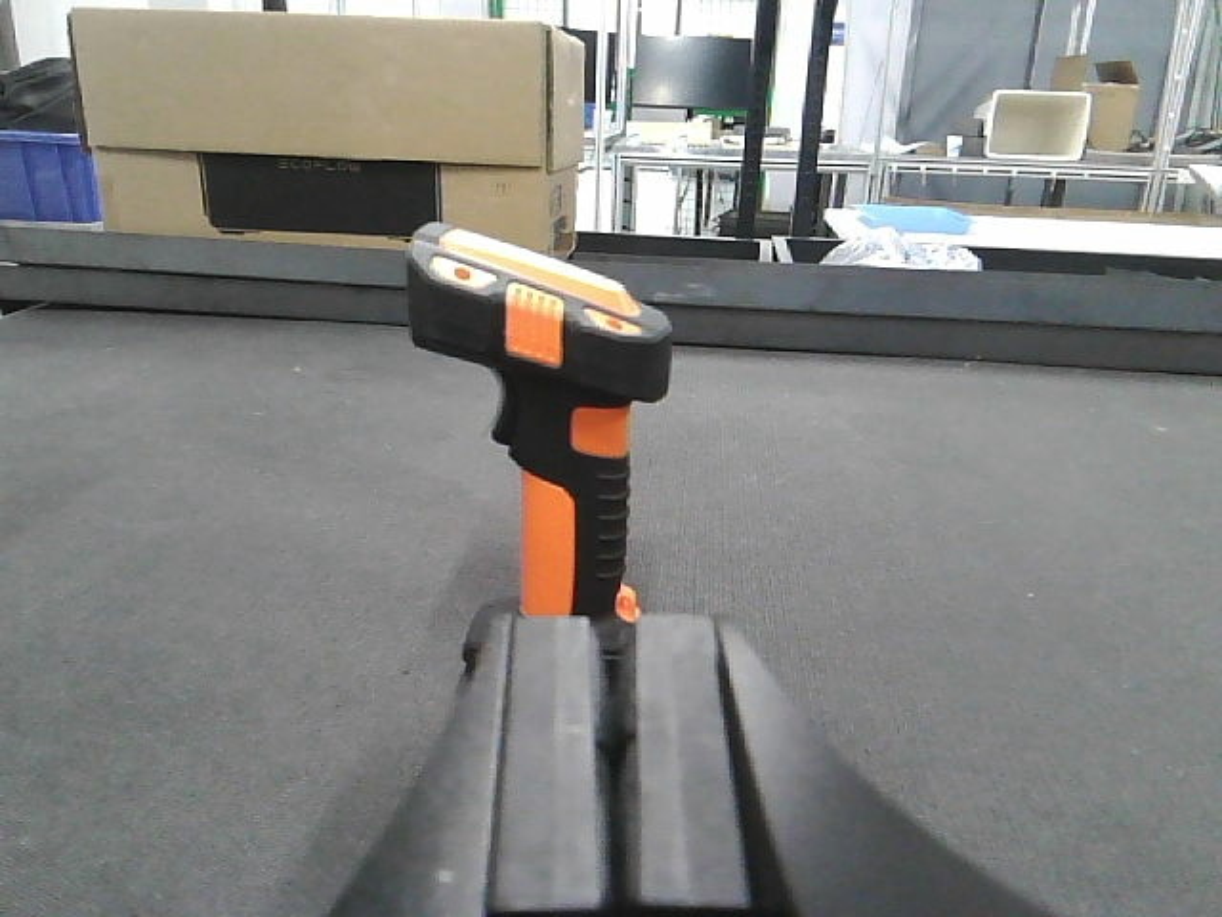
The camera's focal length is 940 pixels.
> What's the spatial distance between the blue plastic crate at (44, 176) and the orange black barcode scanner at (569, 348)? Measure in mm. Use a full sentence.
The direct distance between the blue plastic crate at (44, 176) and the orange black barcode scanner at (569, 348) works out to 1693 millimetres.
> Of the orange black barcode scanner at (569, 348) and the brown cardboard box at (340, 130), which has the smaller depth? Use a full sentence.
In the depth comparison of the orange black barcode scanner at (569, 348) and the brown cardboard box at (340, 130), the closer one is the orange black barcode scanner.
